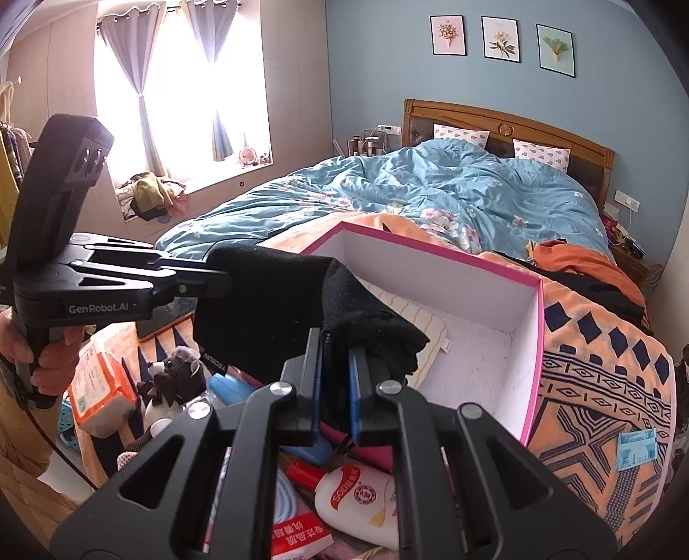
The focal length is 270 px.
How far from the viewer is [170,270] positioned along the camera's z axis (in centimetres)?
14.0

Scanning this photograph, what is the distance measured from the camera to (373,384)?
0.272 ft

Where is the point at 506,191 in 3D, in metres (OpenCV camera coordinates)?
(0.815, -0.369, 1.021)

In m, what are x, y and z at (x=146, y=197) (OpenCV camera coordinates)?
(-1.406, -0.541, 1.571)

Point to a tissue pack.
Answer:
(103, 379)

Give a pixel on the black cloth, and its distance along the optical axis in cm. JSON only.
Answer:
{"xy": [275, 310], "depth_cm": 16.9}

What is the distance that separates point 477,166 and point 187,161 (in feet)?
7.52

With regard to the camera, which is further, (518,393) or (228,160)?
(228,160)

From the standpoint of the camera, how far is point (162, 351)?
0.33 m

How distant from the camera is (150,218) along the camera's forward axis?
65.35 inches

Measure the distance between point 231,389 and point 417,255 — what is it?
0.28 m

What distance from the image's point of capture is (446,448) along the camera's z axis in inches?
2.33

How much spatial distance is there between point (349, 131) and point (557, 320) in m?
2.75

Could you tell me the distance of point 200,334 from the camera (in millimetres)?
178

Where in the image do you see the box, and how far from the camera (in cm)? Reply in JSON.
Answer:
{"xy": [508, 297], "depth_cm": 28.5}

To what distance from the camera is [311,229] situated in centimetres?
61.2

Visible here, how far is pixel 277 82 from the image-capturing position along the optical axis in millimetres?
1953

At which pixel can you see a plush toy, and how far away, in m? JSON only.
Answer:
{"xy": [172, 379], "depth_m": 0.245}

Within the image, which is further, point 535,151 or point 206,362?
point 535,151

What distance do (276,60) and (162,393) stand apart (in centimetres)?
262.4

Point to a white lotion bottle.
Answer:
(361, 499)

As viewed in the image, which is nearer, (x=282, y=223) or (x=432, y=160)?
(x=282, y=223)
